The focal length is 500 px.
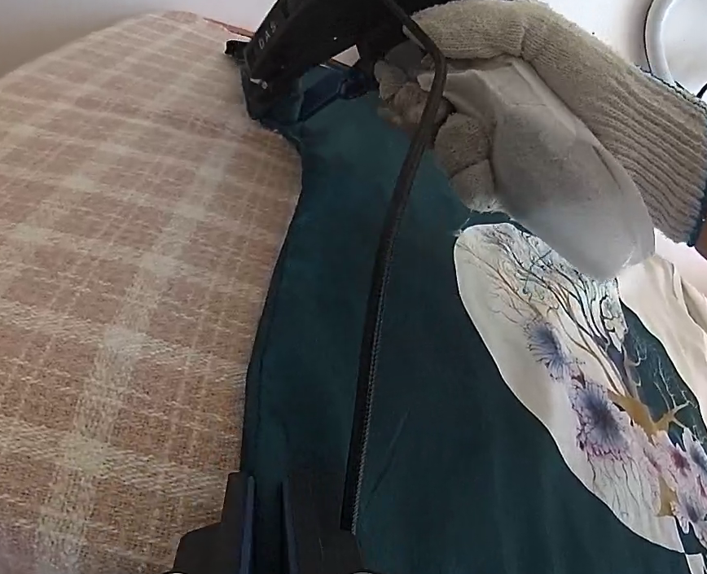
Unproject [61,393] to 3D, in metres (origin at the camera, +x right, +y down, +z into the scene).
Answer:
(-0.077, 0.027, 0.115)

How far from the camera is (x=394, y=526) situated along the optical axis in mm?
130

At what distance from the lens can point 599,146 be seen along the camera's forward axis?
6.57 inches

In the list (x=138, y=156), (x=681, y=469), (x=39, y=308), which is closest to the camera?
(x=39, y=308)

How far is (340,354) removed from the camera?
0.17m

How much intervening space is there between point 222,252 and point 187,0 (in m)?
0.55

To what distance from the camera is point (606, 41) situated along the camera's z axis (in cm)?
59.7

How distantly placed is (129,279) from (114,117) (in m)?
0.14

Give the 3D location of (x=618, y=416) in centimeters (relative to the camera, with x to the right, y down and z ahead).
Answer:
(15.0, 6.5, 24.4)

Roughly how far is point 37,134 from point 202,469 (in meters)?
0.19

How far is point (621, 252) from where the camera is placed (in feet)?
0.57

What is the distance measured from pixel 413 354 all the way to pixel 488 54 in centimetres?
12.3

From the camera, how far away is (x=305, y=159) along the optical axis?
278mm

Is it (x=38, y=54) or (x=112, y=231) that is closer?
(x=112, y=231)

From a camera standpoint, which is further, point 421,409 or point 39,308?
point 421,409

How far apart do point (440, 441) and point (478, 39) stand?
152 millimetres

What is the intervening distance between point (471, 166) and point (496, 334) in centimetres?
8.1

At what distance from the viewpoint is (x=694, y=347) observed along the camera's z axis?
46.0 cm

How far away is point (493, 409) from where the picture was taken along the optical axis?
0.19 metres

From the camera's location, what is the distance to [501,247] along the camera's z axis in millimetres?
322

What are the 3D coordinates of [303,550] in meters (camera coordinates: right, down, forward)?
(-0.008, 0.048, 0.082)

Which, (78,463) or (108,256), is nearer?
(78,463)

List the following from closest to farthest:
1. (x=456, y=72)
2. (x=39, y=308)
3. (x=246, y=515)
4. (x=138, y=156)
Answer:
(x=246, y=515) → (x=39, y=308) → (x=456, y=72) → (x=138, y=156)
